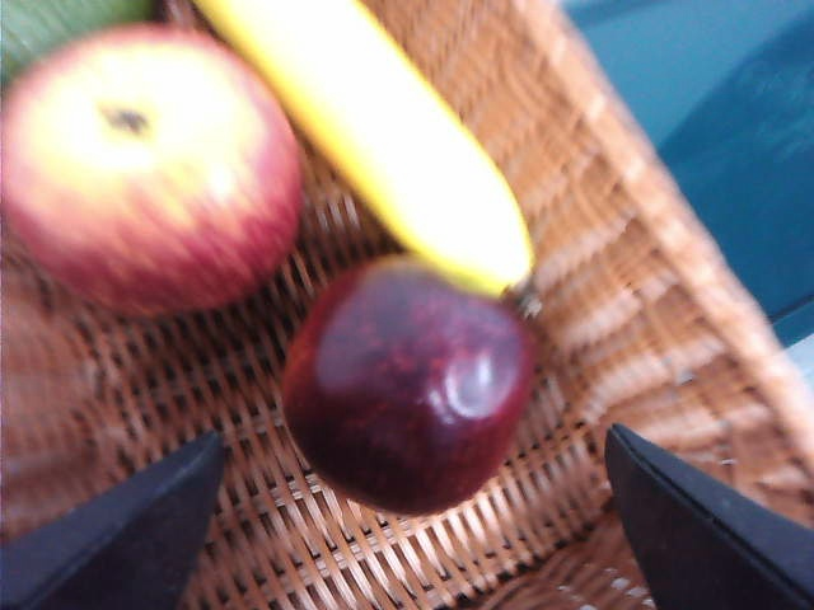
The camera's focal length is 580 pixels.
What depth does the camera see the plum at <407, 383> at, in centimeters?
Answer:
12.4cm
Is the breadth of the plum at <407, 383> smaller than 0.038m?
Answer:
Nope
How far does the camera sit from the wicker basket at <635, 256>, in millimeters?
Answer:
156mm
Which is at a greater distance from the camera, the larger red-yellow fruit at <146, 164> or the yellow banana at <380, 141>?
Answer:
The yellow banana
